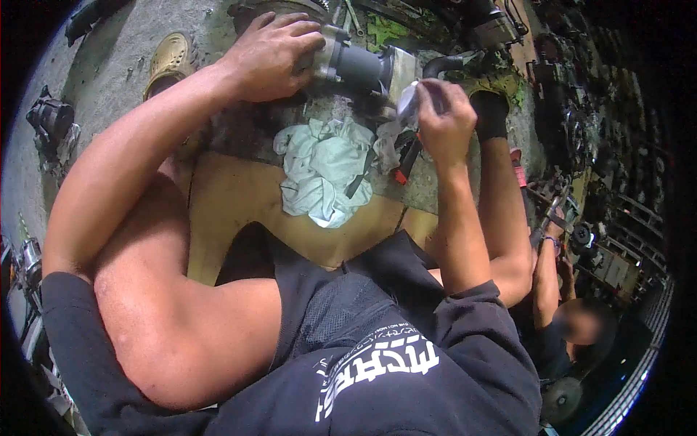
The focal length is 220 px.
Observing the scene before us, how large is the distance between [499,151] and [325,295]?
0.47m

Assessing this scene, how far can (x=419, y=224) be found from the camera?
21.19 inches

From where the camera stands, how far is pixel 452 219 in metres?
0.29

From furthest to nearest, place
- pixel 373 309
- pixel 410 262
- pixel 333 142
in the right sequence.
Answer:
1. pixel 410 262
2. pixel 333 142
3. pixel 373 309

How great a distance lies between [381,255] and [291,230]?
205 millimetres

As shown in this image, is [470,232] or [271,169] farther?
[271,169]

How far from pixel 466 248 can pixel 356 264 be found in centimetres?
25.6

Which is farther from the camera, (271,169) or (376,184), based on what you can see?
(376,184)

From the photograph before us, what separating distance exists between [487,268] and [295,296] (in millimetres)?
306

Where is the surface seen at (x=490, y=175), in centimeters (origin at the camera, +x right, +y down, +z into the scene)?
(32.6, -10.5, 39.8)

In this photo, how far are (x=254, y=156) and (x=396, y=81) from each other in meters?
0.30

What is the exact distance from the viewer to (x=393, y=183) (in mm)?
492

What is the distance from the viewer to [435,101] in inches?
10.09

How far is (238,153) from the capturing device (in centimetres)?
39.6

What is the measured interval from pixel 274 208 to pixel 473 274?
1.269ft

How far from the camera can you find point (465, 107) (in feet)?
0.74

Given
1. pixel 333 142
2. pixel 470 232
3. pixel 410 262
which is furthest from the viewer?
pixel 410 262

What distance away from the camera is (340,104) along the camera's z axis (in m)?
0.41

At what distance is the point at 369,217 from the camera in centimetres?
50.2

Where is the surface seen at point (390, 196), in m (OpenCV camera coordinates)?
(0.115, -0.063, 0.500)

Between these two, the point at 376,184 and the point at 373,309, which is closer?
the point at 373,309

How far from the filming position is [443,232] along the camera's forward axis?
312 mm

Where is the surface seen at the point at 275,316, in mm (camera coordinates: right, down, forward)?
(-83, 117, 259)
